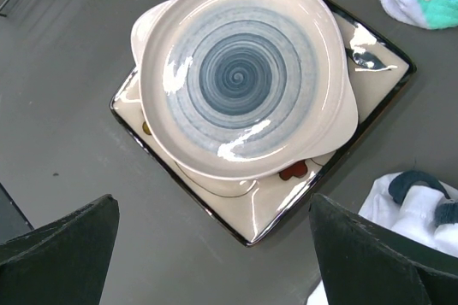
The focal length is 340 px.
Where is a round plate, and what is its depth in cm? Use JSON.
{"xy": [243, 64], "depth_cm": 30.5}
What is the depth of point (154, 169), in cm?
35.1
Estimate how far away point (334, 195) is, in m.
0.297
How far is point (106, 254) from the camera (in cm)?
13.3
